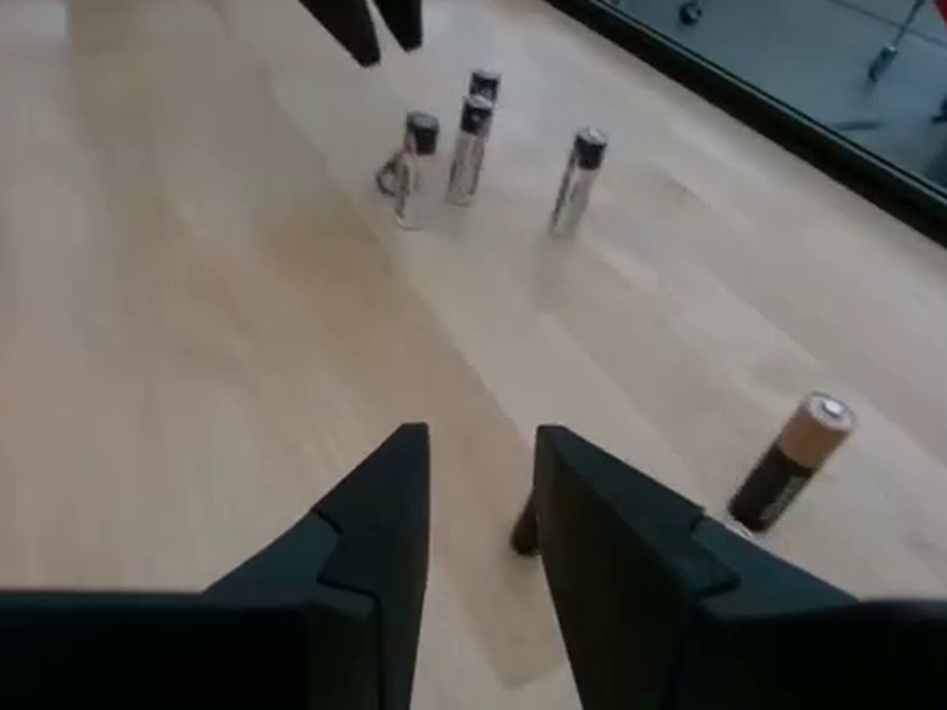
<question>Do your fingertips sit left of the small copper-topped dark battery @ <818, 427>?</question>
<answer>yes</answer>
<question>Which direction, right or left, takes the gripper closer to the silvery battery @ <590, 143>?</question>
<answer>right</answer>
<question>which way vertically in the image should the gripper go to move toward the silvery battery @ <590, 143>, down or up?</question>
<answer>up</answer>
<question>The small copper-topped dark battery @ <818, 427> is the goal: which vertical direction on screen gets the silvery battery @ <590, 143> there?</question>
<answer>down</answer>
<question>Judging by depth from the camera, is the silvery battery @ <590, 143> farther or closer than the small copper-topped dark battery @ <818, 427>?</question>
<answer>farther</answer>
